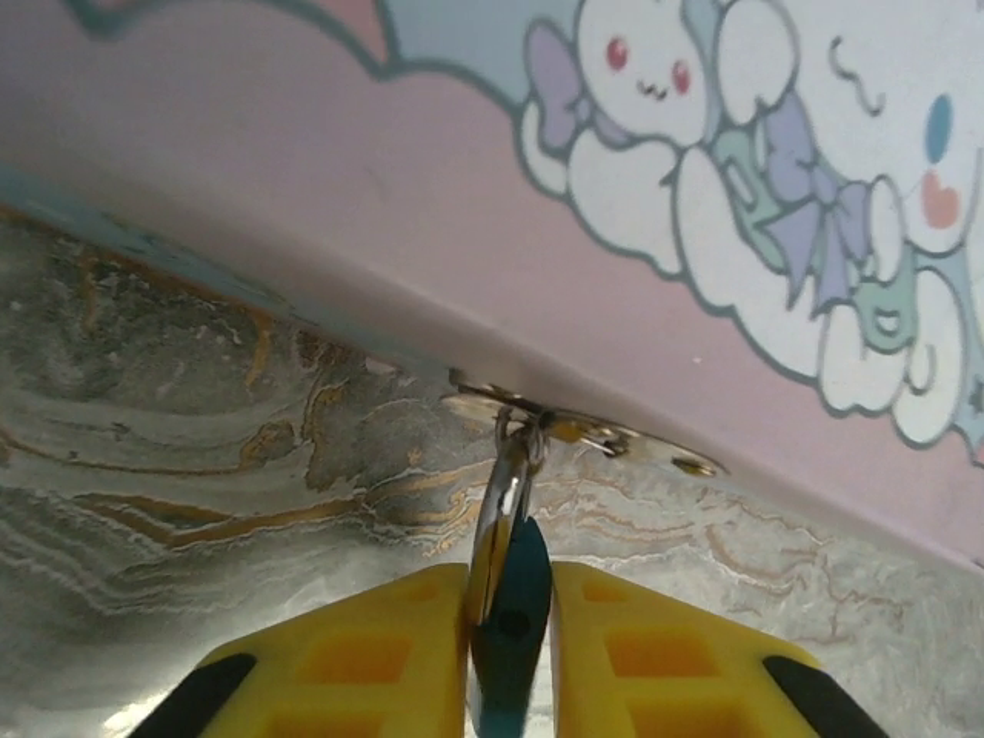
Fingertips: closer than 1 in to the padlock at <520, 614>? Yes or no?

yes

